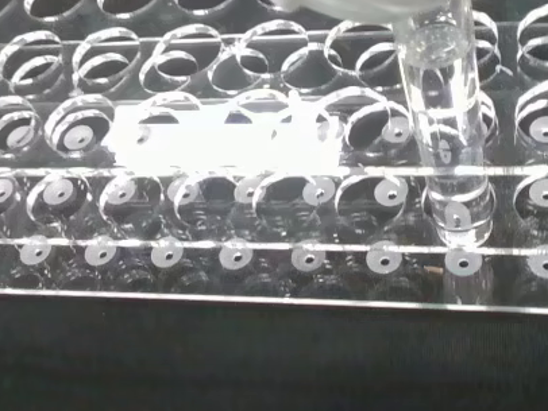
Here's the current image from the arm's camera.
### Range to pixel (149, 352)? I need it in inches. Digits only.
10.0

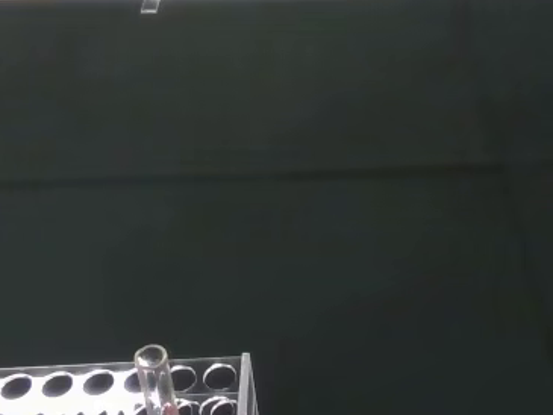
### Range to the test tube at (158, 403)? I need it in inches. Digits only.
19.4

